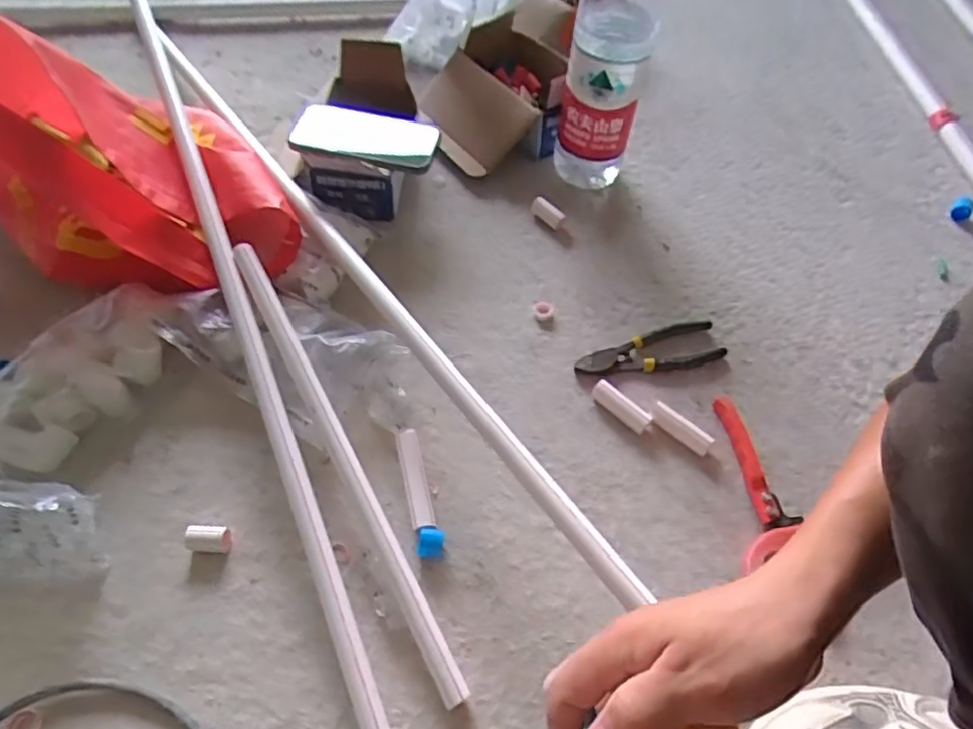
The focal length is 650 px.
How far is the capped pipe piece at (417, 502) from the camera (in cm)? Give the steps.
Opposite edges: (408, 428), (433, 560)
Physical size across the line of sight ≈ 11.9 cm
Size in the image = √((433 − 408)² + (560 − 428)²) = 134 px
Distance from the camera = focal length × physical size ÷ size in the image = 650 × 11.9 ÷ 134 = 57.7 cm
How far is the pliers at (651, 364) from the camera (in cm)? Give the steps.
Opposite edges: (585, 374), (723, 348)
Physical size across the line of sight ≈ 14.5 cm
Size in the image = √((723 − 585)² + (374 − 348)²) = 140 px
Distance from the camera = focal length × physical size ÷ size in the image = 650 × 14.5 ÷ 140 = 67.3 cm
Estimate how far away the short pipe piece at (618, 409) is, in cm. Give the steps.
Opposite edges: (594, 386), (649, 428)
Physical size across the line of sight ≈ 6.8 cm
Size in the image = √((649 − 594)² + (428 − 386)²) = 69 px
Distance from the camera = focal length × physical size ÷ size in the image = 650 × 6.8 ÷ 69 = 64.1 cm
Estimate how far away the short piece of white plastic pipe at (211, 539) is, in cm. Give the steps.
Opposite edges: (184, 538), (231, 540)
Physical size across the line of sight ≈ 4.0 cm
Size in the image = √((231 − 184)² + (540 − 538)²) = 47 px
Distance from the camera = focal length × physical size ÷ size in the image = 650 × 4.0 ÷ 47 = 55.3 cm
